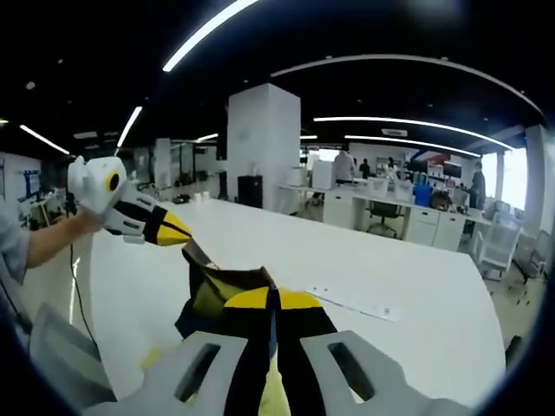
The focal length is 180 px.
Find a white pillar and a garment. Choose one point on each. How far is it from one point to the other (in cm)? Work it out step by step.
White pillar: at (263, 113), depth ≈ 278.3 cm
Garment: at (343, 164), depth ≈ 403.0 cm
Offset across the image ≈ 190.9 cm
Depth offset = 403.0 - 278.3 = 124.7 cm
Distance = √(offset across the image² + depth offset²) = √(190.9² + 124.7²) = 228.0 cm
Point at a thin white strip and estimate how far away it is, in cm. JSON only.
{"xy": [390, 139], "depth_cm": 524.7}
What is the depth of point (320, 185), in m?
2.502
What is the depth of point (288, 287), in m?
0.513
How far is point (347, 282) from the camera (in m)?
0.524
